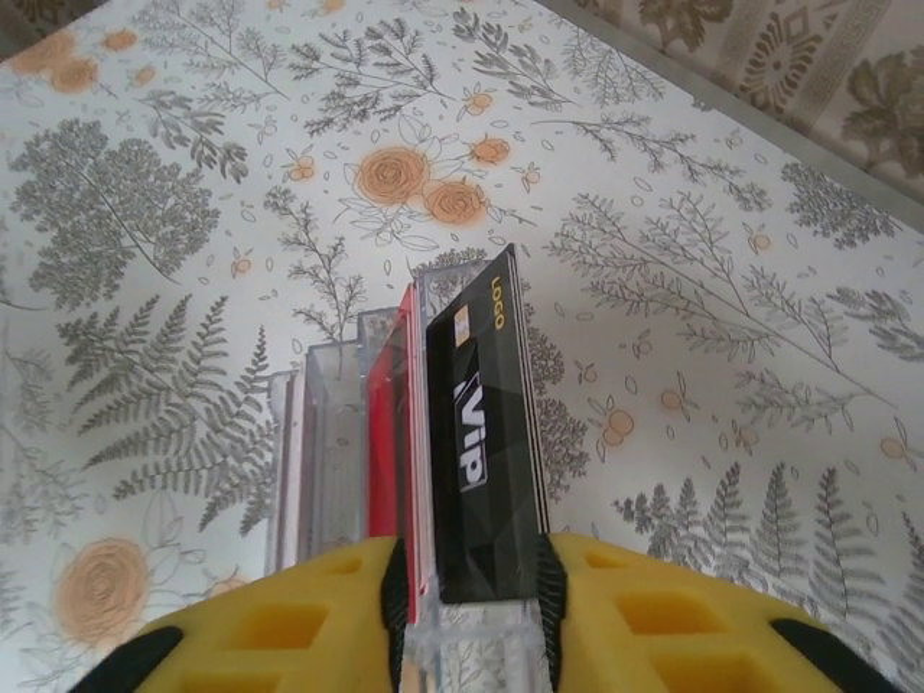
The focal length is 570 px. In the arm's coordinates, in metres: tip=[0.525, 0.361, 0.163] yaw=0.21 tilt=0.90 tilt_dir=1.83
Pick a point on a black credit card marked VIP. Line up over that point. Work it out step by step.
Black credit card marked VIP: pixel (477, 448)
Where the gripper would land: (485, 579)
Gap right in the picture: about -0.001 m
Gap up in the picture: about 0.032 m
Picture right, in the arm's axes = (cos(yaw), sin(yaw)) = (cos(0.21), sin(0.21)) = (0.978, 0.208)
Picture up, in the arm's axes = (-sin(yaw), cos(yaw)) = (-0.208, 0.978)
Move = gap right * picture right + gap up * picture up = -0.001 * (0.978, 0.208) + 0.032 * (-0.208, 0.978) = (-0.008, 0.031) m
Target = tip + move = (0.525, 0.361) + (-0.008, 0.031) = (0.517, 0.392) m
Length of the move = sqrt((-0.008)^2 + 0.031^2) = 0.032 m
Already lined up (within 0.02 m)? 0.032 >= 0.02, so no
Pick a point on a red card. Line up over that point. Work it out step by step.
Red card: pixel (387, 441)
Where the gripper would land: (485, 579)
Gap right in the picture: about -0.030 m
Gap up in the picture: about 0.042 m
Picture right, in the arm's axes = (cos(yaw), sin(yaw)) = (cos(0.21), sin(0.21)) = (0.978, 0.208)
Picture up, in the arm's axes = (-sin(yaw), cos(yaw)) = (-0.208, 0.978)
Move = gap right * picture right + gap up * picture up = -0.030 * (0.978, 0.208) + 0.042 * (-0.208, 0.978) = (-0.038, 0.035) m
Target = tip + move = (0.525, 0.361) + (-0.038, 0.035) = (0.487, 0.396) m
Length of the move = sqrt((-0.038)^2 + 0.035^2) = 0.052 m
Already lined up (within 0.02 m)? 0.052 >= 0.02, so no
